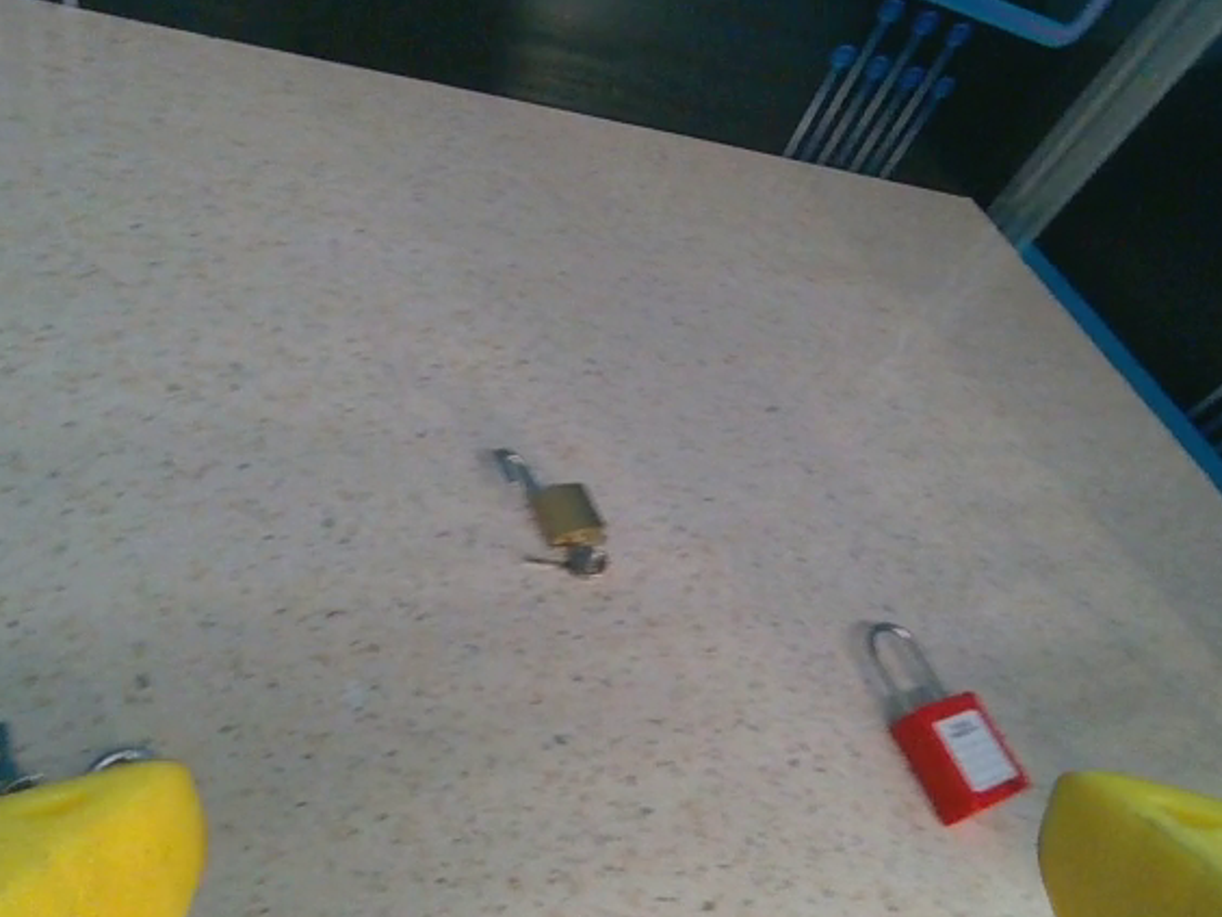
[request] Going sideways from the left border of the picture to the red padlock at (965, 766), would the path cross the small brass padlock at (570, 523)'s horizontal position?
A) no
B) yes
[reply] B)
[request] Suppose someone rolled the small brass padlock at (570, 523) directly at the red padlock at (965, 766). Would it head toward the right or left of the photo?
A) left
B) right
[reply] B)
